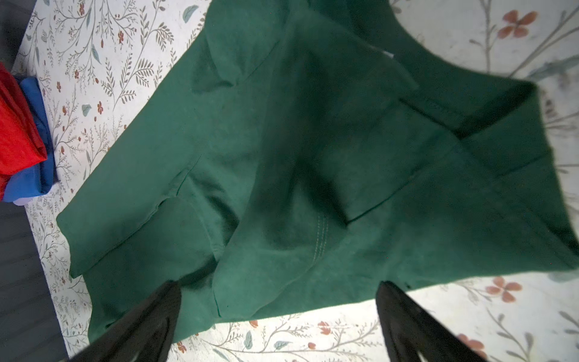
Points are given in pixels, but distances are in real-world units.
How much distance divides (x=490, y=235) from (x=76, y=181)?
0.564 meters

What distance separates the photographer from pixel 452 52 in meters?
0.119

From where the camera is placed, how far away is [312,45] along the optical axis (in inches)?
5.16

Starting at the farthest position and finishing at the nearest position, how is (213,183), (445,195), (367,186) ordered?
(213,183), (367,186), (445,195)

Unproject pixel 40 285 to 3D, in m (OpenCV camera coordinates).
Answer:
(-0.664, 0.284, 0.563)

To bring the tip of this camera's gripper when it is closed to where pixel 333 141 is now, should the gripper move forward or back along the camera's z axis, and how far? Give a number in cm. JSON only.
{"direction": "forward", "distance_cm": 4.8}

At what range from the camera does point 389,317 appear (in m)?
0.088

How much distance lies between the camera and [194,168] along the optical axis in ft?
0.714

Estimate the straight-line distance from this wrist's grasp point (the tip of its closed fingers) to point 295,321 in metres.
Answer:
0.131

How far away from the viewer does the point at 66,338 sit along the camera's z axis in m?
0.527

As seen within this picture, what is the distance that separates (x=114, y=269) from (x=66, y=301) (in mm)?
303

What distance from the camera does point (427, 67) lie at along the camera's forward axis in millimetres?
122

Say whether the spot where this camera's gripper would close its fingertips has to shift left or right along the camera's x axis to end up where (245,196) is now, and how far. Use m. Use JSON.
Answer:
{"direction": "left", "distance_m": 0.031}

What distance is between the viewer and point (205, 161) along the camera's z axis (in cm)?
20.8

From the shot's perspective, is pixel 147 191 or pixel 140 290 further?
pixel 140 290

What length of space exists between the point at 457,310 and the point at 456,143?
0.105 m

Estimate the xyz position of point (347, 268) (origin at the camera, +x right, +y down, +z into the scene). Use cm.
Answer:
(5.2, 6.6, 15.7)

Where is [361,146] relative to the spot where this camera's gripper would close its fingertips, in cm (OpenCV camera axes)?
(5.6, -7.0, 4.4)

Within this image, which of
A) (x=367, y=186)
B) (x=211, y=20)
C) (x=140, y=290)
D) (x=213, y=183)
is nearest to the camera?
(x=367, y=186)

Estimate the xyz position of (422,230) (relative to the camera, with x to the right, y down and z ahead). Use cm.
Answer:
(8.7, 3.1, 12.4)

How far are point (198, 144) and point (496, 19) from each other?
230 millimetres

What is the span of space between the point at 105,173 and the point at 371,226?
0.372m

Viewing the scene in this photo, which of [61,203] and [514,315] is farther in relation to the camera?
[61,203]

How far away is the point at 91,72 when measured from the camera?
30.6cm

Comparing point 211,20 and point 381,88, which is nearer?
point 381,88

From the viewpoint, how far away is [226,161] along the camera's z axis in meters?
0.193

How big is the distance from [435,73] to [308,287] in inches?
6.71
